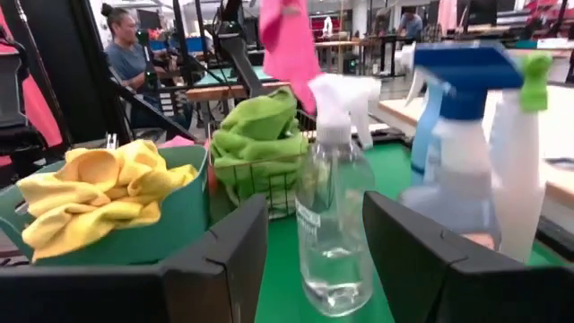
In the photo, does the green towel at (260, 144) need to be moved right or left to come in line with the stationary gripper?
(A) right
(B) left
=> A
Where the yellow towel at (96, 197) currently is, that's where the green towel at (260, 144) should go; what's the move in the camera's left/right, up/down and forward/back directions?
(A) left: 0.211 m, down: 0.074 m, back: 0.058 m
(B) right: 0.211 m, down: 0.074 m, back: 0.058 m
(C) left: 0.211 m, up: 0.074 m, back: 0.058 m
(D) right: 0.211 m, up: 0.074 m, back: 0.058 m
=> A
